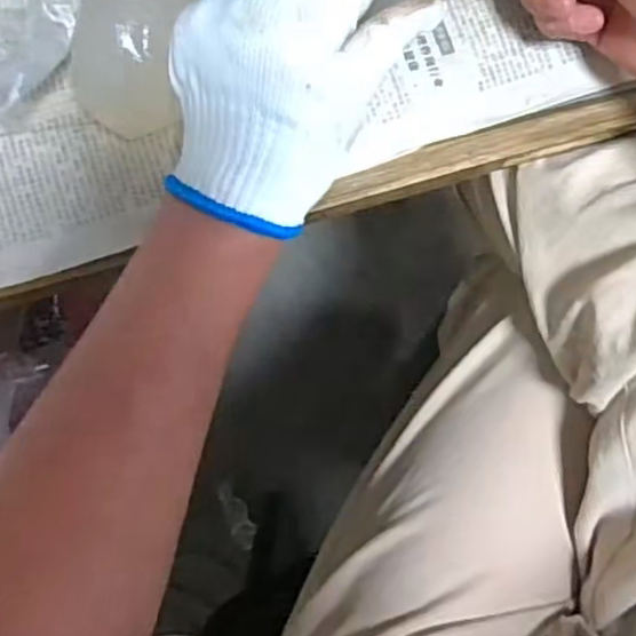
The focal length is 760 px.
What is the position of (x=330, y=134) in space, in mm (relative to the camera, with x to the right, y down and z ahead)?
(5, -81, 318)

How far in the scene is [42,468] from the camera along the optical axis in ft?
1.04

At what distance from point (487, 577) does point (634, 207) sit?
0.21 metres

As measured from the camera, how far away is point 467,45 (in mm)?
376

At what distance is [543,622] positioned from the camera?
42.5 cm

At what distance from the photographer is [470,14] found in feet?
1.23

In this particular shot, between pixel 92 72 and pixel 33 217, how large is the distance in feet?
0.27

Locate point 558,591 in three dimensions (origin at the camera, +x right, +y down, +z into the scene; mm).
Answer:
(130, 140, 436)

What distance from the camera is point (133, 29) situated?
32.5 cm

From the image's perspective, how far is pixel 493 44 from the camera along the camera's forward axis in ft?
1.23

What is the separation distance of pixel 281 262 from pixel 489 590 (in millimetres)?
610

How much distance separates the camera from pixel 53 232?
37.9cm

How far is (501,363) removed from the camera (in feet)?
1.51

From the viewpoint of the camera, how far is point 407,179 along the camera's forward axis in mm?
396

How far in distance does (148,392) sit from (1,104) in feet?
0.45

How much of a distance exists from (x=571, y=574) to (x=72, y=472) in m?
0.28

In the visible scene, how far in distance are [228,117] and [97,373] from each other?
0.12m

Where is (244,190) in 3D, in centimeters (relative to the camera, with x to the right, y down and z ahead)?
(-3.2, -5.7, 32.3)
